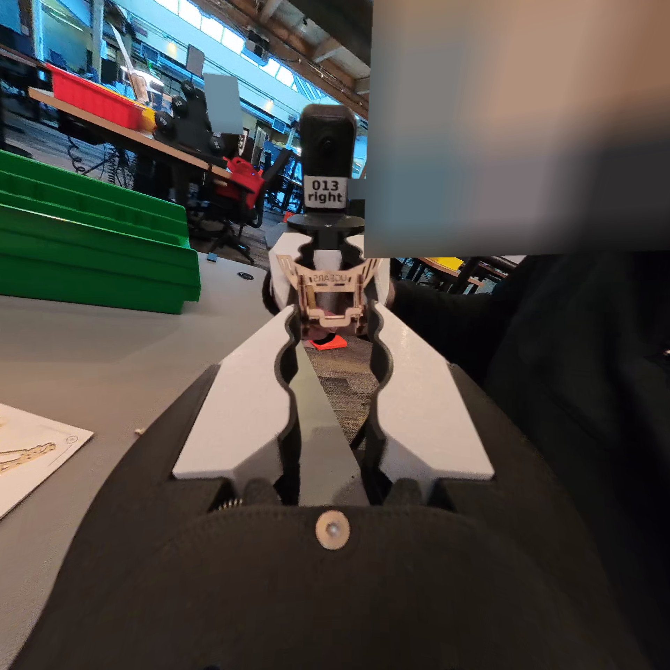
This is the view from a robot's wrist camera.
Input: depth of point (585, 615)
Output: Around 4.3 cm
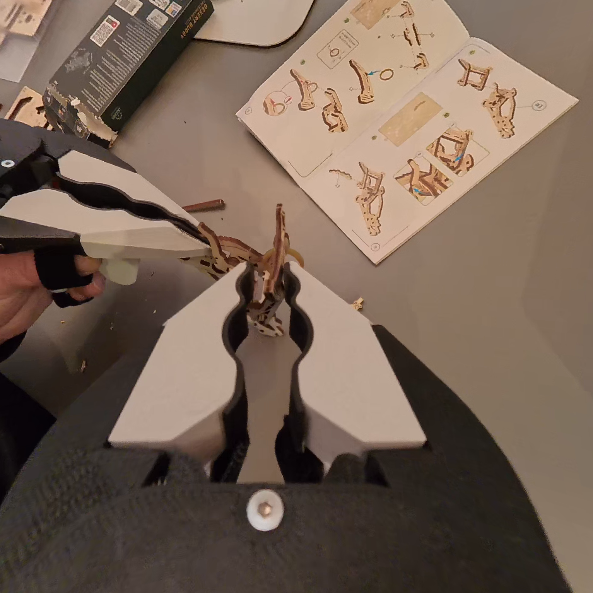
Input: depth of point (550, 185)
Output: Around 21.5 cm
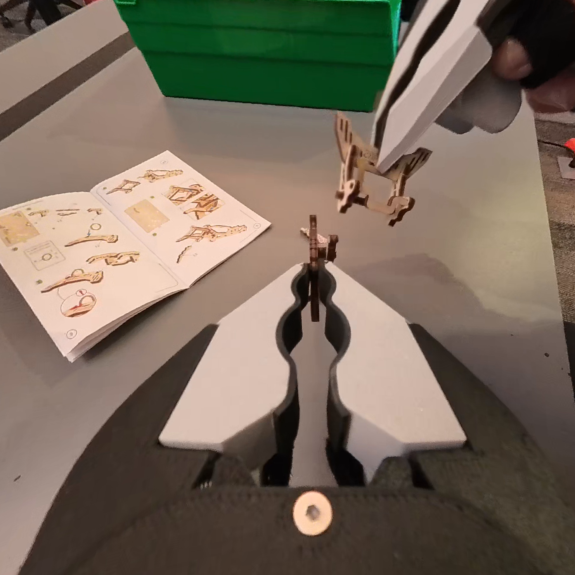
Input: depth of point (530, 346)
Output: Around 19.5 cm
